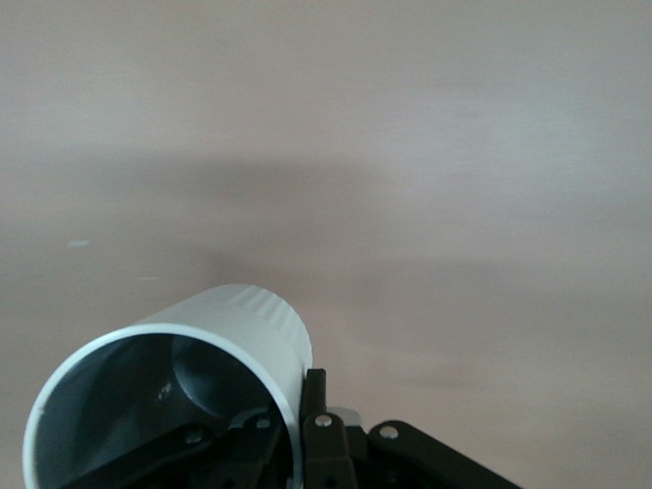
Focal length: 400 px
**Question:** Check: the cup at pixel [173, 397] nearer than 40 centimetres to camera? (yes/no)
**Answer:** Yes.

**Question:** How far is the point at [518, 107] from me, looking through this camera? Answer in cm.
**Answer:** 29.1 centimetres.

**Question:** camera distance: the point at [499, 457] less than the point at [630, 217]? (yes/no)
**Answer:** No.

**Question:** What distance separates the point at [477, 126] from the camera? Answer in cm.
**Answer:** 29.6 centimetres.

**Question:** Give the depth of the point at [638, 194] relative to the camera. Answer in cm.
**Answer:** 29.7 centimetres.

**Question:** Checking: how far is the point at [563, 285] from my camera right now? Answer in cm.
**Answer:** 31.7 centimetres.

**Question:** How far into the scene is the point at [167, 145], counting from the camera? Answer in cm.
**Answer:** 31.9 centimetres.

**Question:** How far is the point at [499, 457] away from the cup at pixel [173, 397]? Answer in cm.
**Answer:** 30.8 centimetres.

